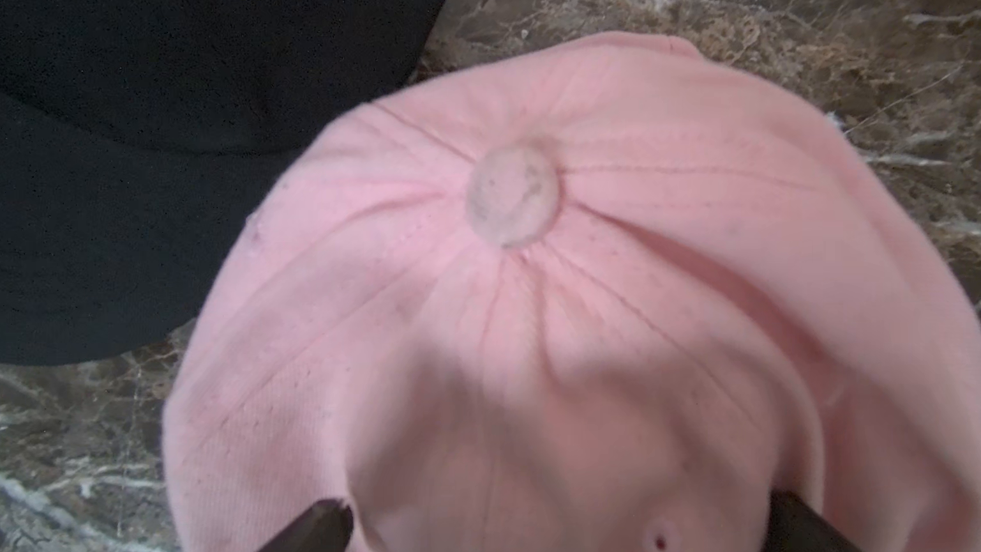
Q: Should the hand be moved left or right to match up with the black cap at (168,30)?
A: left
Q: In gripper coordinates, how is the pink cap at (580,304) offset from the fingertips?
A: 4 mm to the right, 47 mm up and 7 mm forward
Q: gripper pushed 60 mm where it points... still short of the black cap at (168,30)?
A: yes
